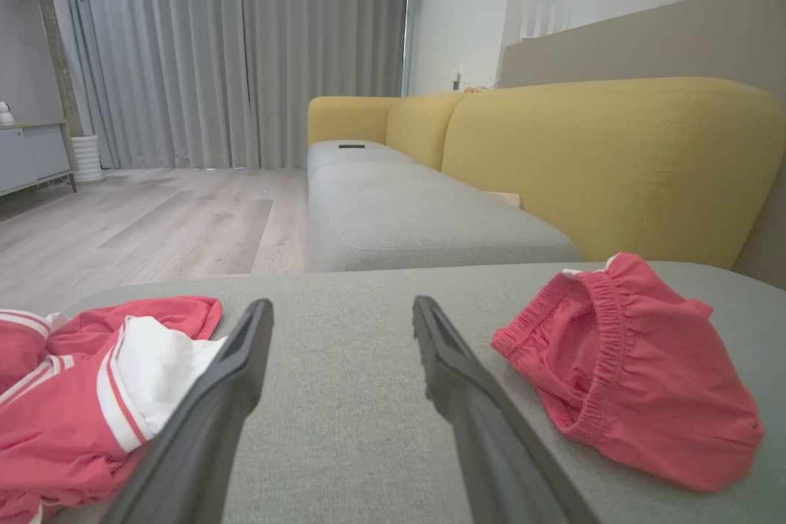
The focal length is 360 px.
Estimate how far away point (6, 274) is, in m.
1.351
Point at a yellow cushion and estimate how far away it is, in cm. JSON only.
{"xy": [636, 161], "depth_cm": 69.1}
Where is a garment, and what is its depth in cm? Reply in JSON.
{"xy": [613, 346], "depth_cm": 22.9}
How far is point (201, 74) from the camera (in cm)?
337.8
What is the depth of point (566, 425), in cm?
24.7
